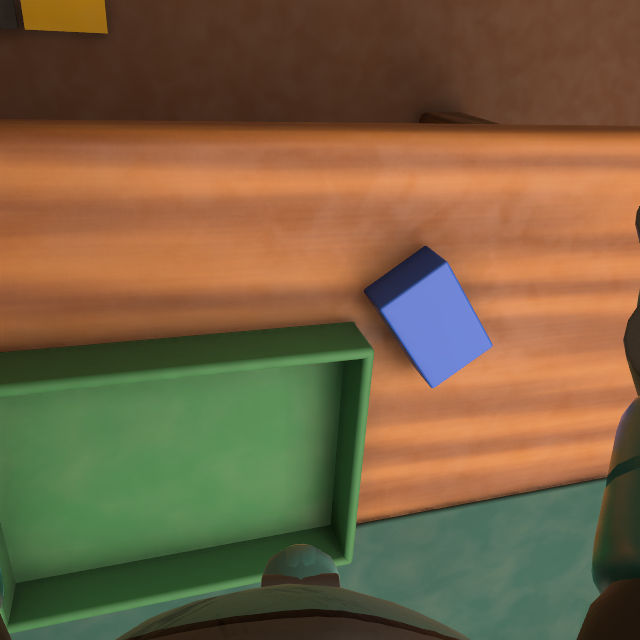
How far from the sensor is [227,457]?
0.440 m

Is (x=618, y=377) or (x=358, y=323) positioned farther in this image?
(x=618, y=377)

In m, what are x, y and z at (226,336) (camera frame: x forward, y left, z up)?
(0.392, 0.062, -0.011)

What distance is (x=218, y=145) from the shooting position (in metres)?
0.347

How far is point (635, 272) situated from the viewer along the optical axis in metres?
0.483

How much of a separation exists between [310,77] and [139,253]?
814mm

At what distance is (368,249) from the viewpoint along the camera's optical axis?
15.90 inches

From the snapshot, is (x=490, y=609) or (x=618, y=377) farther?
(x=490, y=609)

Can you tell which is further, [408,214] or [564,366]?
[564,366]

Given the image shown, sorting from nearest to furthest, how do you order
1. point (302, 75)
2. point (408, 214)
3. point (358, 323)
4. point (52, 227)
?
point (52, 227), point (408, 214), point (358, 323), point (302, 75)

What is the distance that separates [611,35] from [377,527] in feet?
3.769

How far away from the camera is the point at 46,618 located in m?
0.413

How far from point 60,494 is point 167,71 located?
0.799 meters

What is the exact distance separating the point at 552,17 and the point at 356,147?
3.292ft

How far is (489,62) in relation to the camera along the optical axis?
45.16 inches

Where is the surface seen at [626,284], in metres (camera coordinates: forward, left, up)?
(0.486, -0.252, 0.029)

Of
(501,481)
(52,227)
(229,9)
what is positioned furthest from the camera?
(229,9)

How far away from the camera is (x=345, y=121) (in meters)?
1.119

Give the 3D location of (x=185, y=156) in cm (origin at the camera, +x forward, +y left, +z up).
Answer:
(34.3, 7.8, 9.5)

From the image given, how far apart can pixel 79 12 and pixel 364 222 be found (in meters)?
0.775

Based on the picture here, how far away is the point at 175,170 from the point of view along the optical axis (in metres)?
0.345

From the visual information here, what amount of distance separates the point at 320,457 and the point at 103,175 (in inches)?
10.32

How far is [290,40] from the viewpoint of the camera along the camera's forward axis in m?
1.029
